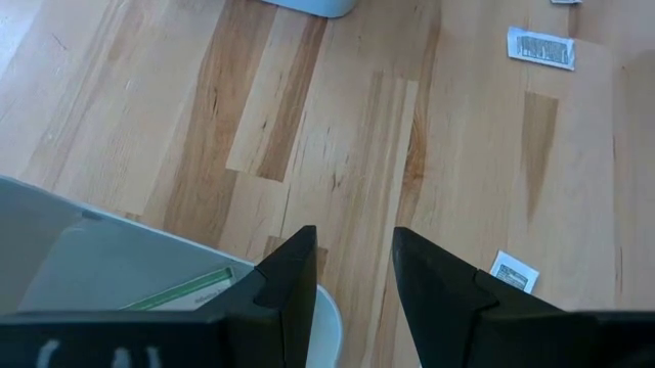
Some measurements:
[request] In a 1x2 grid whose cells are indexed by decreasing x, which cell contains the green-and-white strip packet seen at (185, 296), column 1 or column 0?
[reply] column 1
[request] To drag the green-white strip seen at (221, 275) away from the centre of the photo, which way should it be pulled, left or right?
[reply] left
[request] Which half of the frame is the worse place to drop a tool that must not touch the green-white strip seen at (221, 275), left or right?
[reply] left
